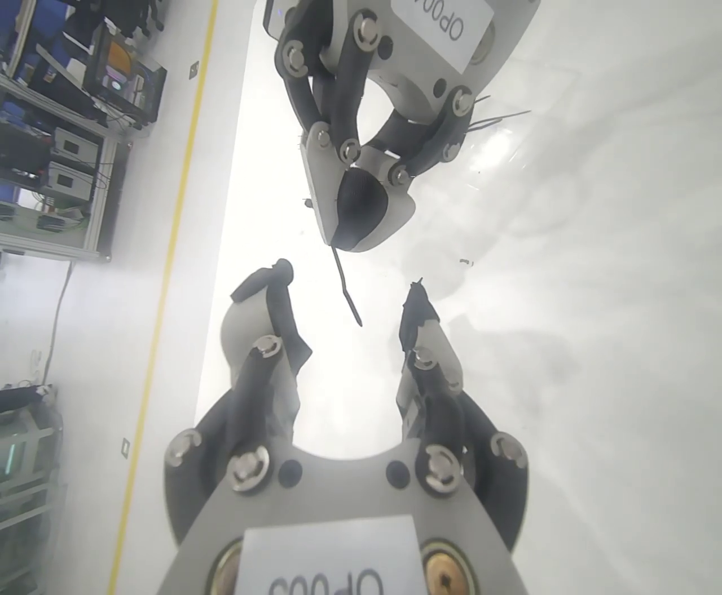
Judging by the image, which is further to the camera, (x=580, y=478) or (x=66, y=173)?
(x=66, y=173)

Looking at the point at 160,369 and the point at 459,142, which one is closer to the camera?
the point at 459,142

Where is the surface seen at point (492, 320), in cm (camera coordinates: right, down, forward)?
(12.4, 2.1, 21.5)

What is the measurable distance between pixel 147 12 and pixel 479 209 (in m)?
3.89

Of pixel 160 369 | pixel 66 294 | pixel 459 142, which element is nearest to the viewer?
pixel 459 142

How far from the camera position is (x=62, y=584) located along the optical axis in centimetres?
216.5

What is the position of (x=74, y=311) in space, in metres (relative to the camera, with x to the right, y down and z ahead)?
(-3.040, 0.175, 2.808)

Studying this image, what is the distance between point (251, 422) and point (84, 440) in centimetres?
348.0

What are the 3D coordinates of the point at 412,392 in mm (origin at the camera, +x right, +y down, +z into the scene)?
(22, 33, 86)

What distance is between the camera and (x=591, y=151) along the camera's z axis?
192mm

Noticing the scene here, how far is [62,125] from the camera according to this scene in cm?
214.2

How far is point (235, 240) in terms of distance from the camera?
1.363 ft

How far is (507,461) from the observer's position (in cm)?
6.9

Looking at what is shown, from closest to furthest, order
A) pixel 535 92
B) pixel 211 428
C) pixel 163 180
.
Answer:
pixel 211 428, pixel 535 92, pixel 163 180

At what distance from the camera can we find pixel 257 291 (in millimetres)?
110

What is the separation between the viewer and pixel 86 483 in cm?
217.5

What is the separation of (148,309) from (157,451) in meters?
1.02

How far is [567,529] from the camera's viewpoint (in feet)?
0.58

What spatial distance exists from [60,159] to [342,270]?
10.703 ft

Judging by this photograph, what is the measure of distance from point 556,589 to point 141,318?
2.58 meters

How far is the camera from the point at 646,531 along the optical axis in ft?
0.52

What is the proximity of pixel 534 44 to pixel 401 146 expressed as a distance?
0.23 meters

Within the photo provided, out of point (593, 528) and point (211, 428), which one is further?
point (593, 528)
